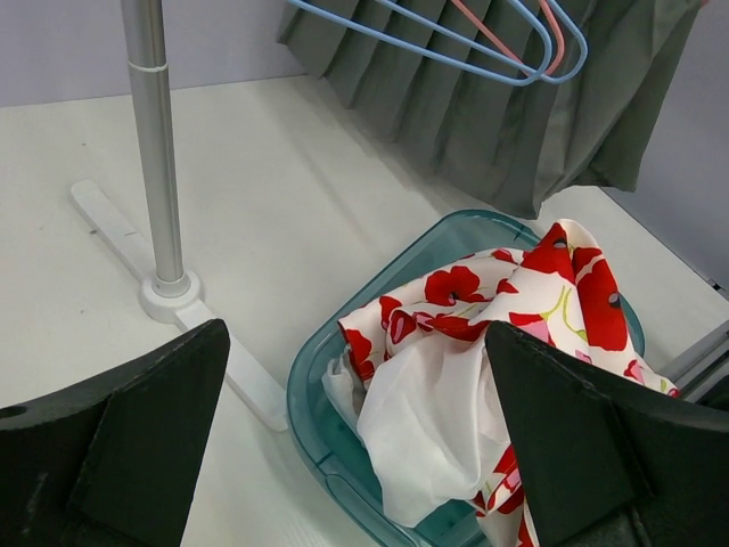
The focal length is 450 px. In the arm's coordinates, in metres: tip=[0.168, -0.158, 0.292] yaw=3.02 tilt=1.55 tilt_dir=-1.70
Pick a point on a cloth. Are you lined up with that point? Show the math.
Cloth: at (431, 427)
Where the gripper would land, going straight down: (292, 513)
Error right in the picture ≈ 0.074 m
Error up in the picture ≈ 0.026 m
Picture right, in the arm's axes = (cos(yaw), sin(yaw)) = (cos(3.02), sin(3.02)) = (-0.993, 0.121)
Picture up, in the arm's axes = (-sin(yaw), cos(yaw)) = (-0.121, -0.993)
Move = error right × picture right + error up × picture up = 0.074 × (-0.993, 0.121) + 0.026 × (-0.121, -0.993) = (-0.077, -0.017) m
New position = tip + move = (0.168, -0.158) + (-0.077, -0.017) = (0.091, -0.175) m
Length of the move = √((-0.077)² + (-0.017)²) = 0.079 m
Lined up (within 0.02 m)? 0.079 ≥ 0.02, so no
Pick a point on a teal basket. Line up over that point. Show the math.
Teal basket: at (333, 452)
Where the gripper would land, going straight down: (292, 513)
Error right in the picture ≈ 0.020 m
Error up in the picture ≈ 0.026 m
Picture right, in the arm's axes = (cos(yaw), sin(yaw)) = (cos(3.02), sin(3.02)) = (-0.993, 0.121)
Picture up, in the arm's axes = (-sin(yaw), cos(yaw)) = (-0.121, -0.993)
Move = error right × picture right + error up × picture up = 0.020 × (-0.993, 0.121) + 0.026 × (-0.121, -0.993) = (-0.023, -0.023) m
New position = tip + move = (0.168, -0.158) + (-0.023, -0.023) = (0.145, -0.181) m
Length of the move = √((-0.023)² + (-0.023)²) = 0.033 m
Lined up already (within 0.02 m)? 0.033 ≥ 0.02, so no
